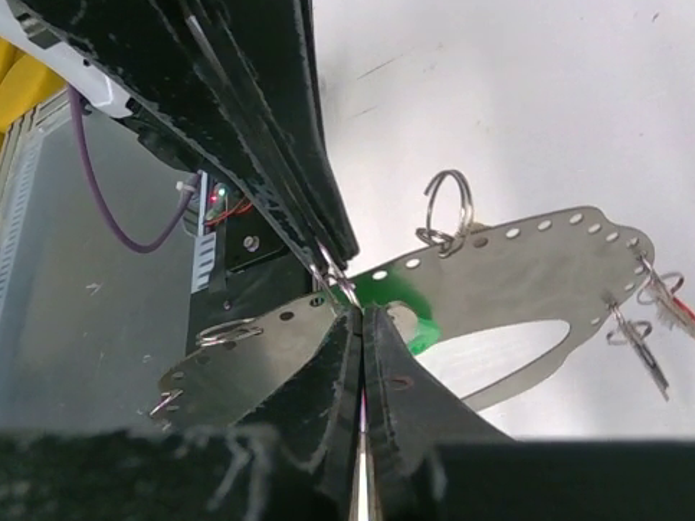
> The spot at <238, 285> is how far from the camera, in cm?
52.9cm
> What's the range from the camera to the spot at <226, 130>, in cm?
13.1cm
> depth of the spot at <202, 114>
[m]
0.127m
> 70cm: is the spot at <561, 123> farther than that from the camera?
no
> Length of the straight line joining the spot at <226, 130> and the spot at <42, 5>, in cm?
4.1cm
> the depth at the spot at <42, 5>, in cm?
10.0cm
